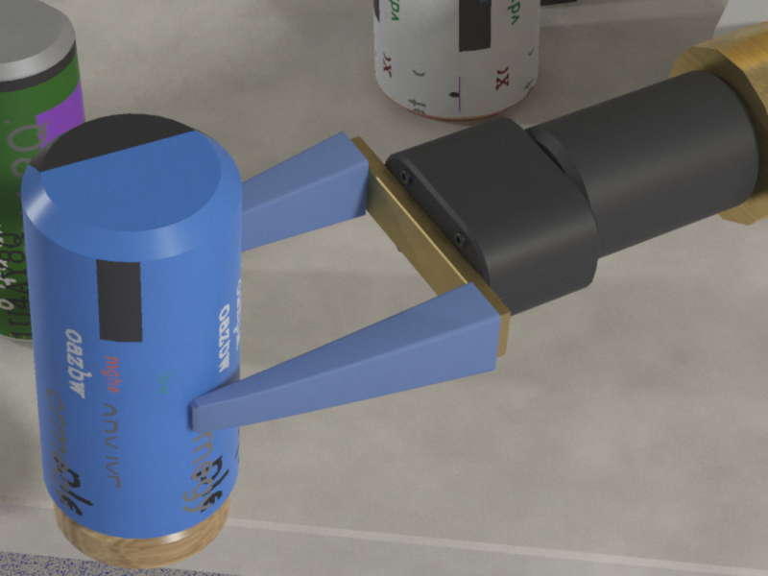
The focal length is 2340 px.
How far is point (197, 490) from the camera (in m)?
0.73
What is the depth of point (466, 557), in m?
0.85
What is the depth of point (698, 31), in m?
1.09
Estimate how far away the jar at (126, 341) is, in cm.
70.4
